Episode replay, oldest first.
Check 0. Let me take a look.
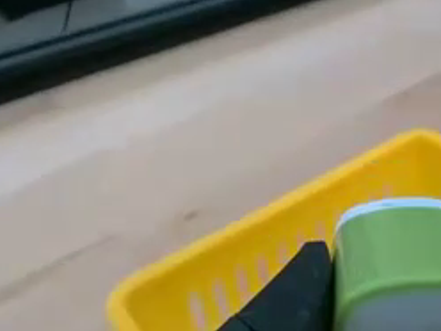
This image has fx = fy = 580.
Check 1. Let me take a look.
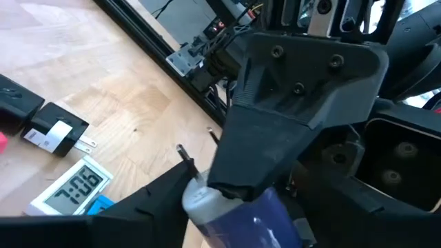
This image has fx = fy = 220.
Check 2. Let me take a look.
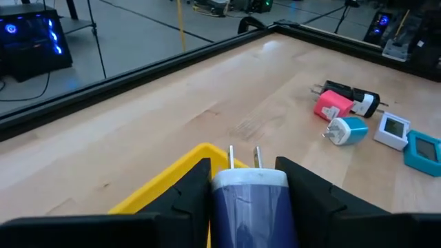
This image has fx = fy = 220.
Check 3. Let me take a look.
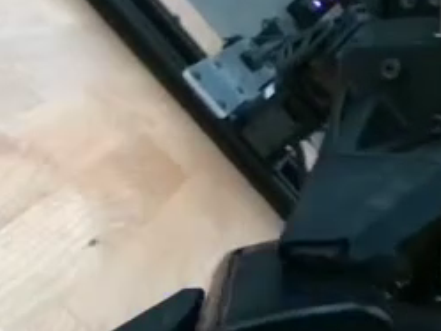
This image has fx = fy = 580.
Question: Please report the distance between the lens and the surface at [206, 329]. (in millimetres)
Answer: 86

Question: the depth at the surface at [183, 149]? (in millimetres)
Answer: 452

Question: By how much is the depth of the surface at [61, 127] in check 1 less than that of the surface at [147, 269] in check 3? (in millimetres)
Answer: 150

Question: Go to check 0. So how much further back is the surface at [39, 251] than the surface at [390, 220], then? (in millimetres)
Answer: 139

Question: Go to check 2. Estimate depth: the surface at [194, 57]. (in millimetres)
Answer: 426

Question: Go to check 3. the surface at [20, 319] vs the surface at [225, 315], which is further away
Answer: surface at [20, 319]

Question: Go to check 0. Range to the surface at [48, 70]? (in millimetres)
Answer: 326

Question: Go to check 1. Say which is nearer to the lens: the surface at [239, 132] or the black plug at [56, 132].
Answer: surface at [239, 132]

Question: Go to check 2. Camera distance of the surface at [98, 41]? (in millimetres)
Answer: 2482

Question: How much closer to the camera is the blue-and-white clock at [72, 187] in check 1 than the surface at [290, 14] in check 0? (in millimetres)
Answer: 185

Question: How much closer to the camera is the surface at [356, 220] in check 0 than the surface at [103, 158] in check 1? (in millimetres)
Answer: 138

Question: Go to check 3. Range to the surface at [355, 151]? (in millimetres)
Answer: 119

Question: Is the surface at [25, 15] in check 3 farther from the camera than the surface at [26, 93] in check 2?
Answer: no

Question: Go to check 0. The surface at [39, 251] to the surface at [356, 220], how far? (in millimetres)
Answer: 163

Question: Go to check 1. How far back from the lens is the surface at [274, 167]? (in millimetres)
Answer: 66

